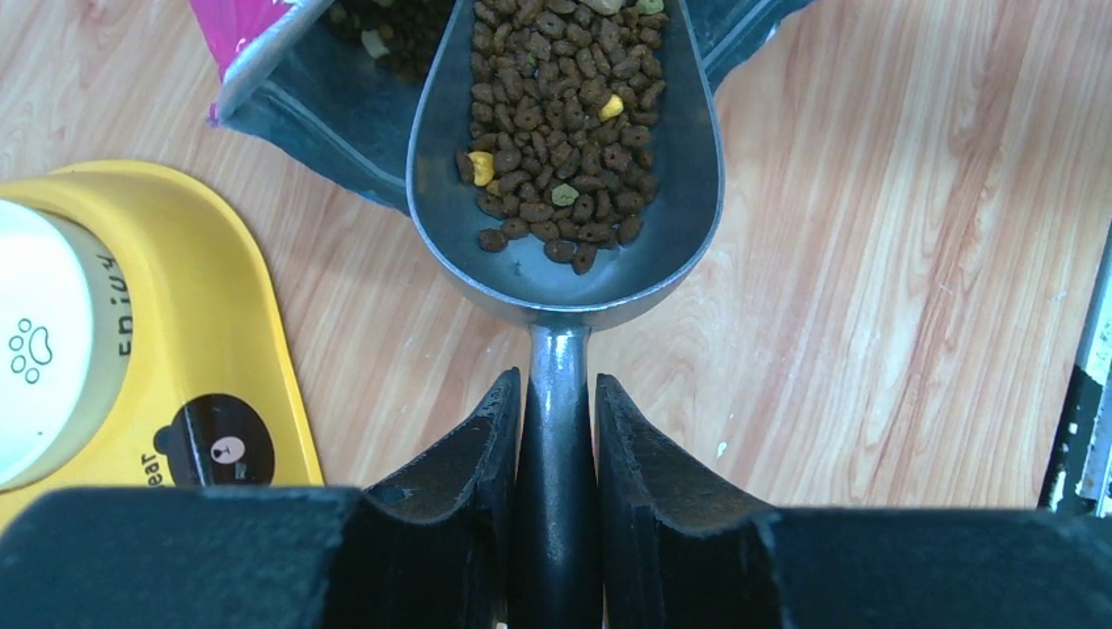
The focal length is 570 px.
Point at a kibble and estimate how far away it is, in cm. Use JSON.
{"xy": [569, 85], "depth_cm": 17.1}
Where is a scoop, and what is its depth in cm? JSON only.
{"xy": [554, 468], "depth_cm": 11.7}
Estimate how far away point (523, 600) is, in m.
0.103
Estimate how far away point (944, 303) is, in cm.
26.6
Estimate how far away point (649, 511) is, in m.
0.066
